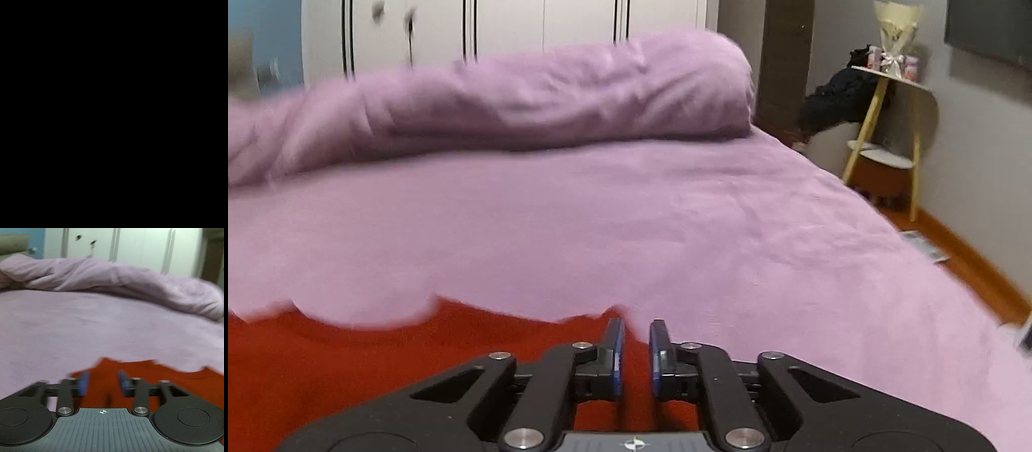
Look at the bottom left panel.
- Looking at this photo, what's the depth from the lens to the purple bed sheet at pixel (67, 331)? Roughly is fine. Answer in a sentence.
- The purple bed sheet at pixel (67, 331) has a depth from the camera of 33 cm.
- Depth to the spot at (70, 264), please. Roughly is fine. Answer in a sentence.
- The spot at (70, 264) is at a depth of 58 cm.
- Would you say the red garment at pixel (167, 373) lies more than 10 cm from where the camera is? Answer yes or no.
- yes
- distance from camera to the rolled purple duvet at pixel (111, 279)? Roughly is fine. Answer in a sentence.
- Measured from the camera, the rolled purple duvet at pixel (111, 279) is 57 cm away.
